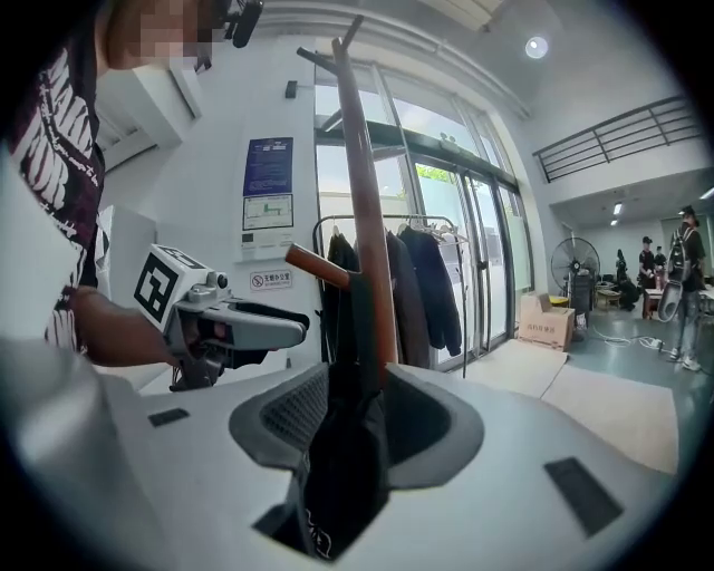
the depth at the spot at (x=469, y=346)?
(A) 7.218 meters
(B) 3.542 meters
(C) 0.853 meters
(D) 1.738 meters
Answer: D
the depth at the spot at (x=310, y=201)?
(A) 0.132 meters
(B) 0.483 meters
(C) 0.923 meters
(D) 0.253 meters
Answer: C
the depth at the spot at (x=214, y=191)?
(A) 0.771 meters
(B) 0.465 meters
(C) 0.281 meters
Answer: A
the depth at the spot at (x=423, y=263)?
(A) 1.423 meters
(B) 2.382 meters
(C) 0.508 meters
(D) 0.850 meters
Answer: D
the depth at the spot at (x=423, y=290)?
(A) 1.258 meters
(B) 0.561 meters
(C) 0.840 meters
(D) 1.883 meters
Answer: C
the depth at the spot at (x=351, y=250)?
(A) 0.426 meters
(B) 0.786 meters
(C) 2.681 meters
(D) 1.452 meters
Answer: B
